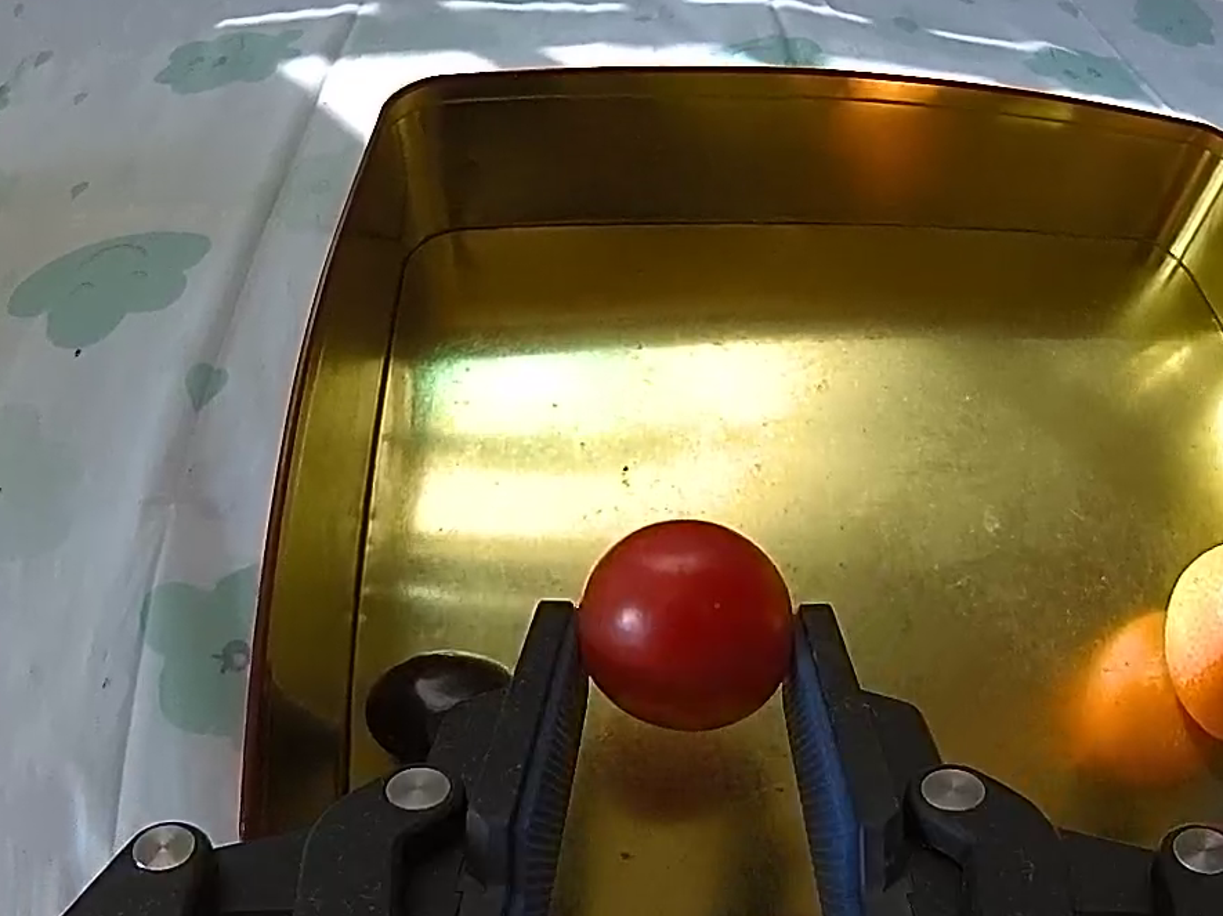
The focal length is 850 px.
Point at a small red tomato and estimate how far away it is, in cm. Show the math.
Position in the image: (687, 608)
Endpoints: (578, 625), (789, 625)
Apparent size = 789 − 578 = 211 px
Physical size ≈ 2.8 cm
Depth = focal length × physical size ÷ apparent size = 850 × 2.8 ÷ 211 = 11.3 cm
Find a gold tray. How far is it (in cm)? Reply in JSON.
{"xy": [979, 352], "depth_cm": 20.8}
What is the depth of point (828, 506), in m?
0.18
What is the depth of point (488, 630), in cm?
15.4
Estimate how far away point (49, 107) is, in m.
0.26
